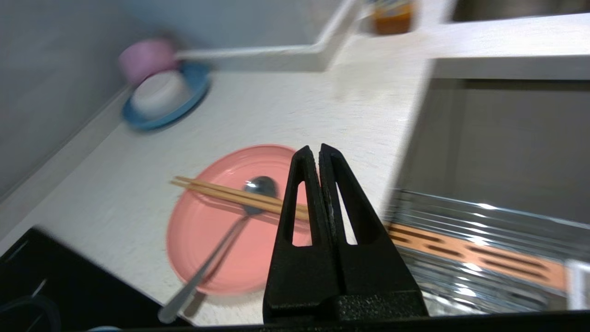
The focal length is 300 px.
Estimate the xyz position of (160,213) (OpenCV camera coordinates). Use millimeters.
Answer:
(-178, 59, 423)

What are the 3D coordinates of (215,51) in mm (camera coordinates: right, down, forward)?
(-146, -240, 610)

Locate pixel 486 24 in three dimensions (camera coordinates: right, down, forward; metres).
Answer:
(0.309, -0.228, 0.460)

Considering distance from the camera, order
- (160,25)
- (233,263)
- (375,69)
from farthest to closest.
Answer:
1. (160,25)
2. (375,69)
3. (233,263)

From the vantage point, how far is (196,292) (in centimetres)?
31.7

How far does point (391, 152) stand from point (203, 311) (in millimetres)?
270

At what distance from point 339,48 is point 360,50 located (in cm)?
3.7

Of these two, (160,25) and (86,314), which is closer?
(86,314)

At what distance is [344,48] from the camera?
20.63 inches

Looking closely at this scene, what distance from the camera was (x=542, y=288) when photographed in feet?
1.502

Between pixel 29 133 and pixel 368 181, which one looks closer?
pixel 368 181

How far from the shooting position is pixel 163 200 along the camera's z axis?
437 mm

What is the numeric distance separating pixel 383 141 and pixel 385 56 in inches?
7.27

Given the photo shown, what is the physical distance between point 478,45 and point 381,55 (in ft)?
0.457

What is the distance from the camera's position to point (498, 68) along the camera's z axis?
42.4 cm

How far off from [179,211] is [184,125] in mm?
207

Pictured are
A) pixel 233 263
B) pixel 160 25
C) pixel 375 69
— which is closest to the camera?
pixel 233 263

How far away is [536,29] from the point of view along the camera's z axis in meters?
0.425

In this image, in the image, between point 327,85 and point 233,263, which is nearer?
point 233,263

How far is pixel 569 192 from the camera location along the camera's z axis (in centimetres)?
56.8

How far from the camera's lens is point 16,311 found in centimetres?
38.8

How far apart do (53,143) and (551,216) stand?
1.078m

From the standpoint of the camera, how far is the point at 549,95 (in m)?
0.440
